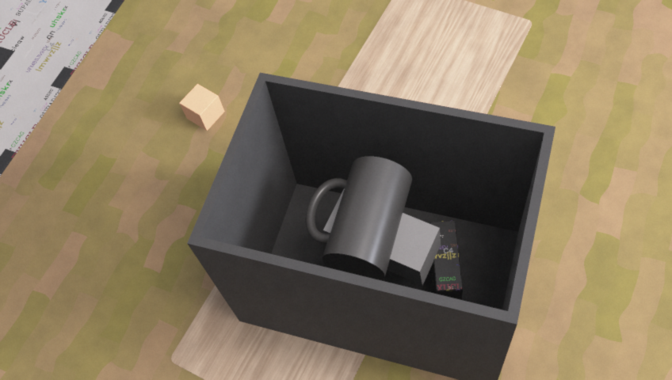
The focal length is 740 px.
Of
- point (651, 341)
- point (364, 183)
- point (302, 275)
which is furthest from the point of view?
point (651, 341)

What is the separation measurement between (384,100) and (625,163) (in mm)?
367

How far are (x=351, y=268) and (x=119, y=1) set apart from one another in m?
1.639

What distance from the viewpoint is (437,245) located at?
0.779 m

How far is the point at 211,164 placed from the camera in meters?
0.979

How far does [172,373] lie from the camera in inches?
33.37

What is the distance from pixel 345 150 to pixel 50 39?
152.9cm

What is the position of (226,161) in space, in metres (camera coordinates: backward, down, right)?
(-0.715, -0.027, -0.106)

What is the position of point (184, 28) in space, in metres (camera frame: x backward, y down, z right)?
(-1.101, -0.241, -0.226)

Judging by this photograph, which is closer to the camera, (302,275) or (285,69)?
(302,275)

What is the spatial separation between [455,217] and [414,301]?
0.284 metres

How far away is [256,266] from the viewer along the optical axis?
0.676m

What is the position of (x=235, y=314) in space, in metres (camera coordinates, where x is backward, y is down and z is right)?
(-0.847, 0.143, -0.115)

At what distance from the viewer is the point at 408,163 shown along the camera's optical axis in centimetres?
81.8

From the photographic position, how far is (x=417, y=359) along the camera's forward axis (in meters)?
0.789

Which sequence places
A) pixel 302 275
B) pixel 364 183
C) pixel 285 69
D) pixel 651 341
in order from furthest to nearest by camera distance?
pixel 285 69
pixel 651 341
pixel 364 183
pixel 302 275

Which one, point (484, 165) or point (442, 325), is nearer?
point (442, 325)

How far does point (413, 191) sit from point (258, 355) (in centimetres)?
26.2

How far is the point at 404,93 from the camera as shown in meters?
1.001

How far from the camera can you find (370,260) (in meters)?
0.709

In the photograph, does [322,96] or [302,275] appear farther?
[322,96]

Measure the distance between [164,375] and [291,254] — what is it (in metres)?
0.203

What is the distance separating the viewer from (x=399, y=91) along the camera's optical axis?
39.50 inches
